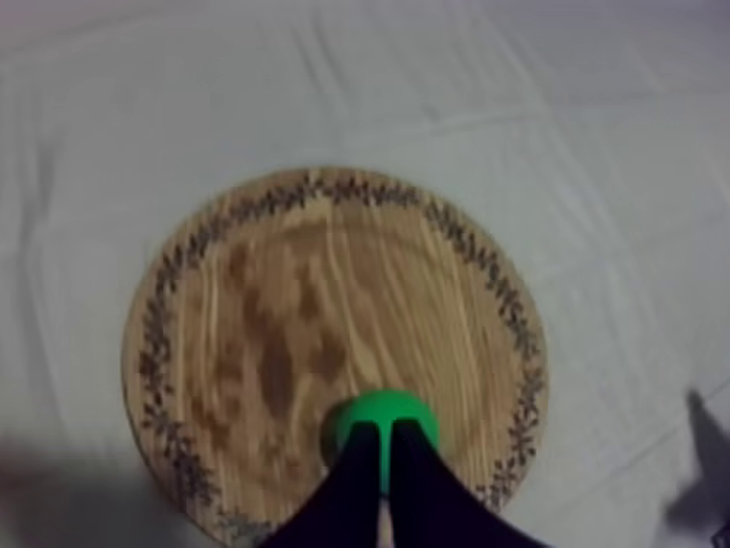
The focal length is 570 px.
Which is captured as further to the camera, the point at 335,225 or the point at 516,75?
the point at 516,75

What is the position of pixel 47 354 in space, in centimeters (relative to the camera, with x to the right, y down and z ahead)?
(-22.6, 5.7, 35.2)

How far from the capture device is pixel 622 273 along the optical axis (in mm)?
458

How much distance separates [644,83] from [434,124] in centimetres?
29.0

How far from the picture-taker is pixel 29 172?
0.417m

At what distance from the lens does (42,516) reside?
30.1 centimetres

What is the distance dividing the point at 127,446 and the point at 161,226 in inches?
6.69

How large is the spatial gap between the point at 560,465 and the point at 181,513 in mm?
265

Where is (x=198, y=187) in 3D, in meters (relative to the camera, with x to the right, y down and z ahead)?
(-0.133, -0.070, 0.437)

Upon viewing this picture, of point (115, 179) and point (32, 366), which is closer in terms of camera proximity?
point (32, 366)

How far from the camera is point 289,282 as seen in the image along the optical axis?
40.2 centimetres

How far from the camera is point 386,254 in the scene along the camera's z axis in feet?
1.387

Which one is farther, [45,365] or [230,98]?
[230,98]

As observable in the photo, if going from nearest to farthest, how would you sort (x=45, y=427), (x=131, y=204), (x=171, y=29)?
(x=45, y=427) < (x=131, y=204) < (x=171, y=29)

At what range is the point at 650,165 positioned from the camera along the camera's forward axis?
1.701 ft

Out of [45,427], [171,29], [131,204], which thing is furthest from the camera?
[171,29]

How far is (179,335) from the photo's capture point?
376mm

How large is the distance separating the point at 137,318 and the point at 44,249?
105 mm

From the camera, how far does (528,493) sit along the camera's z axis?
0.362m

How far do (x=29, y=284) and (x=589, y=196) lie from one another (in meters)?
0.480

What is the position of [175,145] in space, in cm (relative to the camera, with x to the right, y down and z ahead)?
(-16.1, -11.0, 45.2)

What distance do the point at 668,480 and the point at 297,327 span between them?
1.033 feet

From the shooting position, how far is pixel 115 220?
0.413 metres
